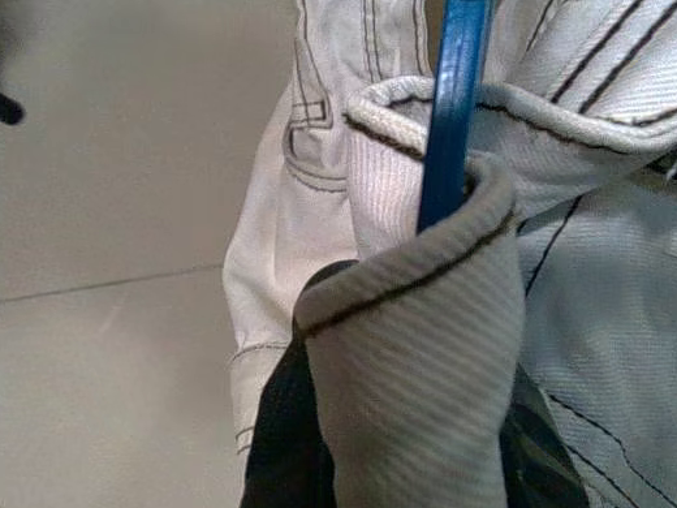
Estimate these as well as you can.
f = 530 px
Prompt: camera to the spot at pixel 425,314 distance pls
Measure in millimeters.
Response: About 58 mm

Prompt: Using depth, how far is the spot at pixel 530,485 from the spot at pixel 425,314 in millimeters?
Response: About 25 mm

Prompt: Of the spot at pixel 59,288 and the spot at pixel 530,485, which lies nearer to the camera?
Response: The spot at pixel 530,485

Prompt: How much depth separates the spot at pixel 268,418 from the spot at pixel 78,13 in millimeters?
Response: About 811 mm

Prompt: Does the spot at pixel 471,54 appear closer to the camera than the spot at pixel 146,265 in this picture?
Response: Yep

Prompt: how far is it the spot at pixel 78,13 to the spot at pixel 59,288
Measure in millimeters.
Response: About 468 mm

